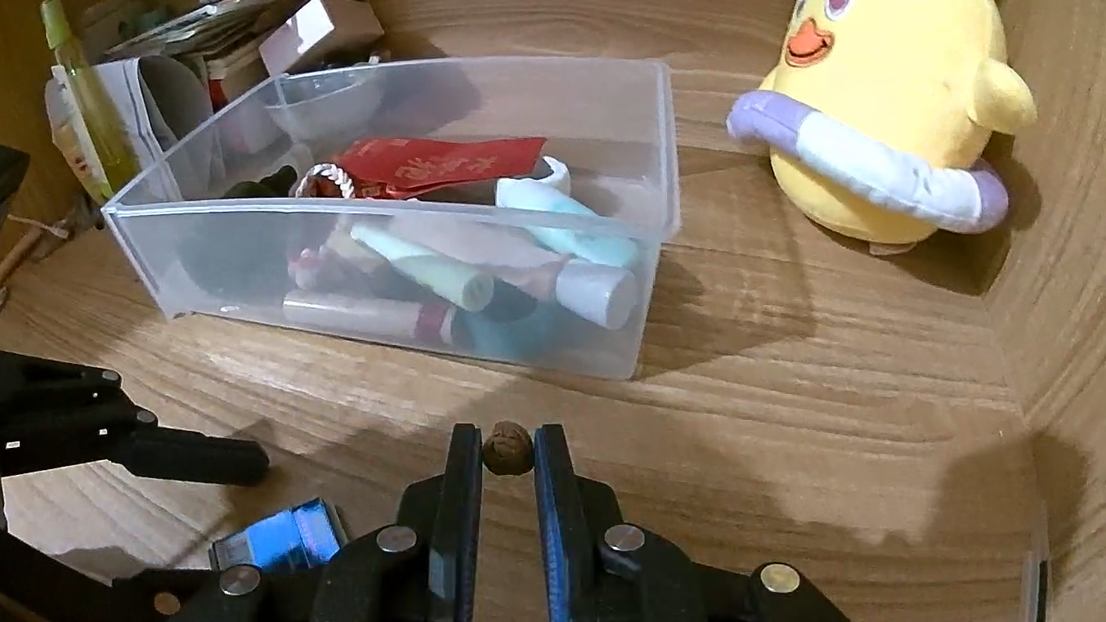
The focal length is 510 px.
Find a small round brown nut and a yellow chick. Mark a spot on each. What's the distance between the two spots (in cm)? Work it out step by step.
Small round brown nut: at (508, 447), depth ≈ 12.1 cm
Yellow chick: at (895, 102), depth ≈ 14.8 cm
Gap in the image plane ≈ 20.2 cm
Depth gap = 14.8 - 12.1 = 2.7 cm
Straight-line distance = √(gap in the image plane² + depth gap²) = √(20.2² + 2.7²) = 20.4 cm
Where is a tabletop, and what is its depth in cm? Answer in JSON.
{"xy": [797, 429], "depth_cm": 16.0}
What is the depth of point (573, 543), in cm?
7.8
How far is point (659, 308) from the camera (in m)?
0.211
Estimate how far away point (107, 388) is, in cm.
14.4
